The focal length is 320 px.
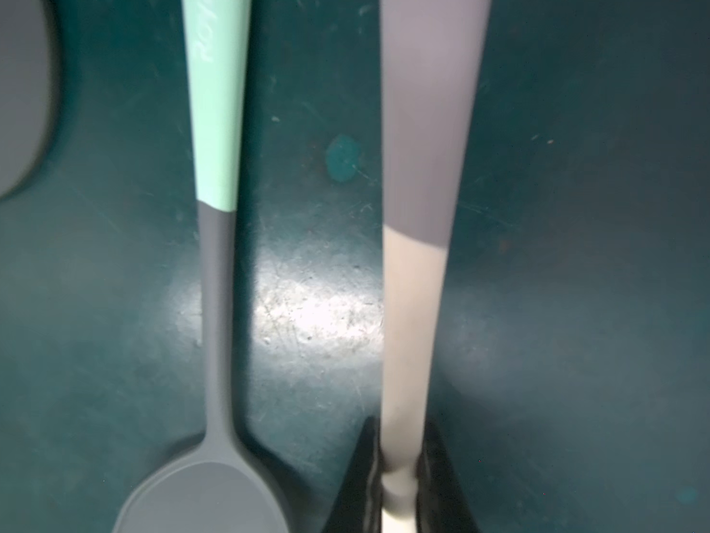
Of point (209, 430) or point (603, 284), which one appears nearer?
point (603, 284)

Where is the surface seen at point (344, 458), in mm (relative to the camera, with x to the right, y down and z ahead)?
(-4, 87, 162)

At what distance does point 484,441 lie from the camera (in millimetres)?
144

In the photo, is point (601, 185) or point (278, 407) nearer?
point (601, 185)

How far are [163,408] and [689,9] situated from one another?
24.7 centimetres

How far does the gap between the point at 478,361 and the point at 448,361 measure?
12 millimetres

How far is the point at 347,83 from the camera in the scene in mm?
106

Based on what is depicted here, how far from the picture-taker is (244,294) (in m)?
0.14

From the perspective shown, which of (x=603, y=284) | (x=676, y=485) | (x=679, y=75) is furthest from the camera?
(x=676, y=485)

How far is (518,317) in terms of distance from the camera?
12.1cm

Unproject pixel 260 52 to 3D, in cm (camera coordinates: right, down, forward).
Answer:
(-3.0, -6.5, 10.7)

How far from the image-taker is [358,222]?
4.77 inches

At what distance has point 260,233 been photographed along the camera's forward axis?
0.424ft

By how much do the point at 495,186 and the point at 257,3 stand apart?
0.309 ft

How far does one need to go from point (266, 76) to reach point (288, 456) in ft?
0.51

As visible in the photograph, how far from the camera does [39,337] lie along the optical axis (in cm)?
16.9

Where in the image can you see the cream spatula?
(410, 320)

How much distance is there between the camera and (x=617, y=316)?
0.11 meters
